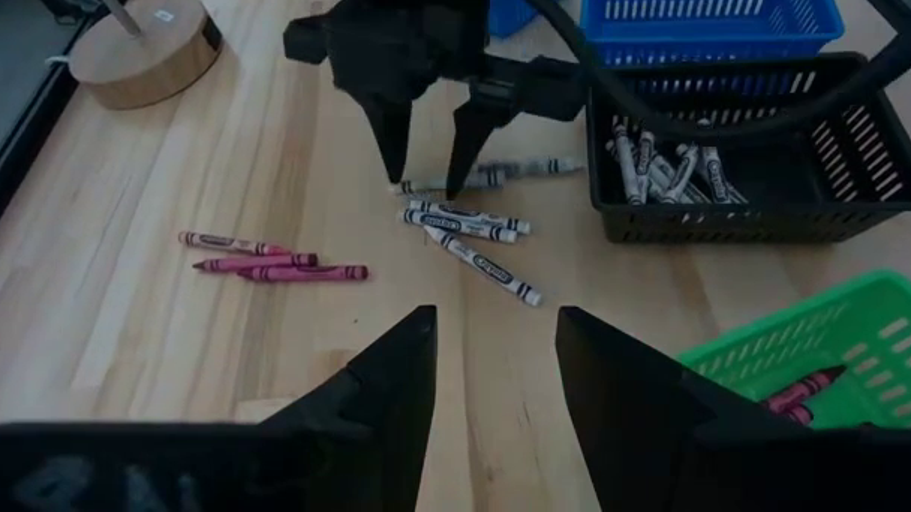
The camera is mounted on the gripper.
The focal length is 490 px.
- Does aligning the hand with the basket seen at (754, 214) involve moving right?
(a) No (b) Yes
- (b)
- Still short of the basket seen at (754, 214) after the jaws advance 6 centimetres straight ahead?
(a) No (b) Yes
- (b)
